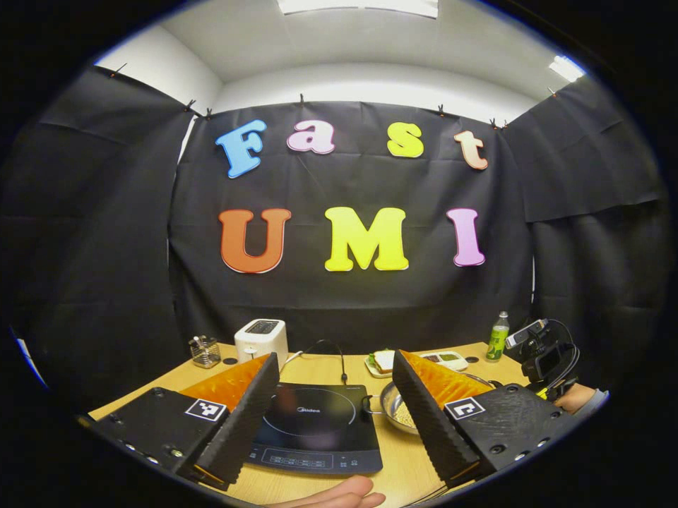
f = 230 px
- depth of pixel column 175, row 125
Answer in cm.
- Approx. 78.0 centimeters
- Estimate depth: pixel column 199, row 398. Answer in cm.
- Approx. 6.8 centimeters
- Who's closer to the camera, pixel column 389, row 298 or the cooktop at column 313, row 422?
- The cooktop at column 313, row 422
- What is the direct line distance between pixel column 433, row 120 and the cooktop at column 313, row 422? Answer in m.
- Approx. 1.518 meters
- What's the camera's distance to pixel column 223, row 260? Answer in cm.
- Approx. 84.8 centimeters
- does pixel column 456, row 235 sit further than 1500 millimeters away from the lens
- No
